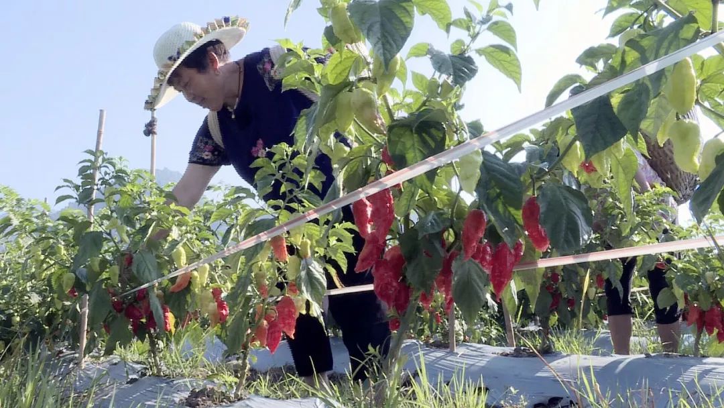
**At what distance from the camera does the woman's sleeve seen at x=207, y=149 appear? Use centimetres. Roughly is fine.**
about 250 cm

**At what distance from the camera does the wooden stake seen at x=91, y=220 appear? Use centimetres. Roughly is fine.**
about 254 cm

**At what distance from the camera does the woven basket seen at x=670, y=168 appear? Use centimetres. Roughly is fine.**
about 287 cm

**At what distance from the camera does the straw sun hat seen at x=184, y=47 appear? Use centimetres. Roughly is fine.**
about 228 cm

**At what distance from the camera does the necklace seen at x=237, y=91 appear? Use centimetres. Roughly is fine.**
about 235 cm

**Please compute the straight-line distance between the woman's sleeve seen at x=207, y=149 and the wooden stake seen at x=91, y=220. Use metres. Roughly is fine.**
about 0.39 m

